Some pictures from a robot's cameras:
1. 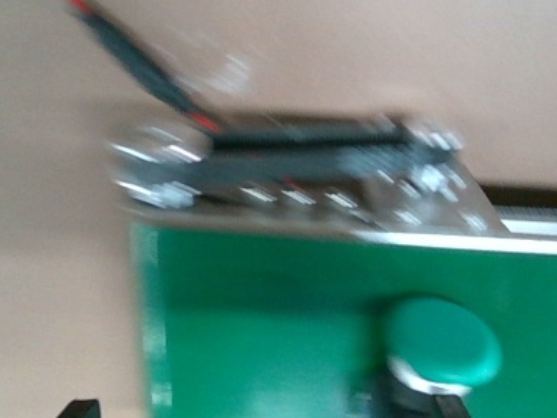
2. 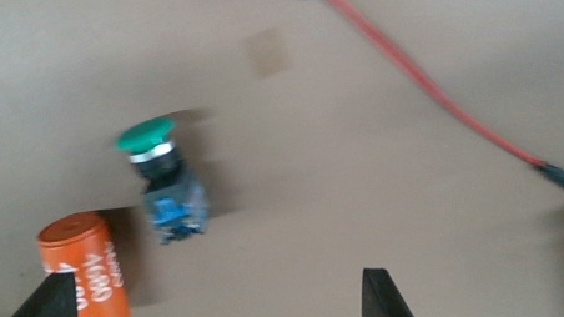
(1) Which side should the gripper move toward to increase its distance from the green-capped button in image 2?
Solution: right
